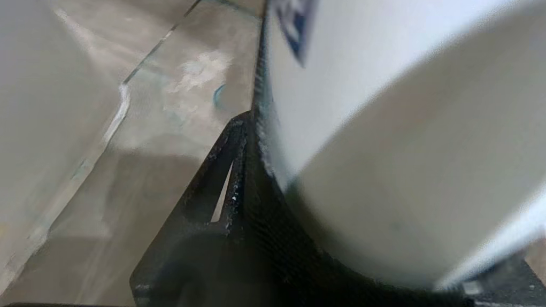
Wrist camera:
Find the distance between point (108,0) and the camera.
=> Depth: 31.1 cm.
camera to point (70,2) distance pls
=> Roughly 29.7 cm.
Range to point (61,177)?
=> Point (61,177) sits about 21.5 cm away.
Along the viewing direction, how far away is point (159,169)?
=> I'd estimate 24.5 cm.
